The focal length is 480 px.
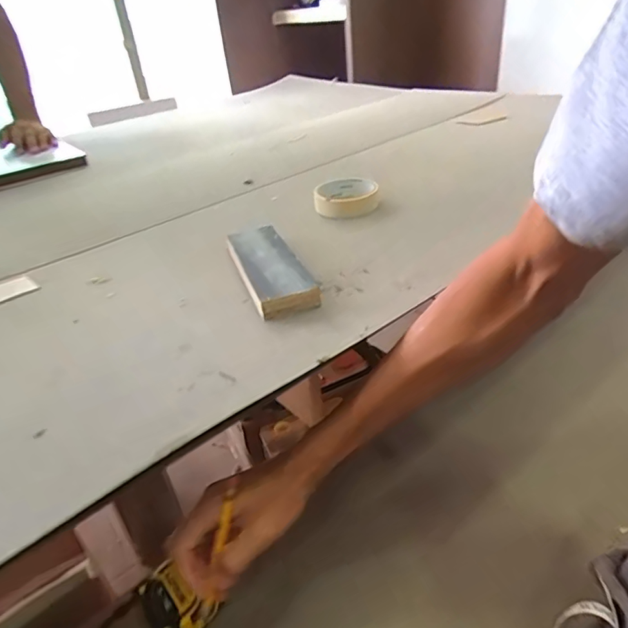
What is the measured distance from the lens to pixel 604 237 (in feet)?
0.943

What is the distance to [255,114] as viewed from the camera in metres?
1.259

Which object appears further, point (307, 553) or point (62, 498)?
point (307, 553)

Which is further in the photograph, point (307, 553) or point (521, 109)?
point (521, 109)

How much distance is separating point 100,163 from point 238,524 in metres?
0.728

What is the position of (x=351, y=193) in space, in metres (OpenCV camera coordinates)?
(0.055, -0.176, 0.700)

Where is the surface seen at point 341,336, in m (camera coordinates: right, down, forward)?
(0.023, 0.019, 0.408)

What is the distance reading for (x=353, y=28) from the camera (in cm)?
170.3

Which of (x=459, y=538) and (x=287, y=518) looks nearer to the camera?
(x=287, y=518)

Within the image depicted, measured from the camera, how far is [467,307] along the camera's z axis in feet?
1.264

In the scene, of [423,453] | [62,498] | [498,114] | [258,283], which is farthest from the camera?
[498,114]

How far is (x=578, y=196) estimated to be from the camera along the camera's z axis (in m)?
0.285

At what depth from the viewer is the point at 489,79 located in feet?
5.910

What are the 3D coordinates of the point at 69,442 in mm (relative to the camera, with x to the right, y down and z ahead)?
(-164, 87, 322)

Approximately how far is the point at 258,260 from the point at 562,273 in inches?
11.21

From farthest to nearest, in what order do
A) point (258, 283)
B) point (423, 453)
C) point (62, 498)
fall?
point (423, 453) → point (258, 283) → point (62, 498)

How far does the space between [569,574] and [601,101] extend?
44.2 cm

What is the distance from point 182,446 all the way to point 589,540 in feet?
1.451

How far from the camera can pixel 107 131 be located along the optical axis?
108.5 cm

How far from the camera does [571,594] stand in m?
0.457

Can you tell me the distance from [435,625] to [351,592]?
8.4 centimetres

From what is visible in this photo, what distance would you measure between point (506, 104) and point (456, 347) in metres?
0.830

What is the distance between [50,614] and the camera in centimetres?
47.7
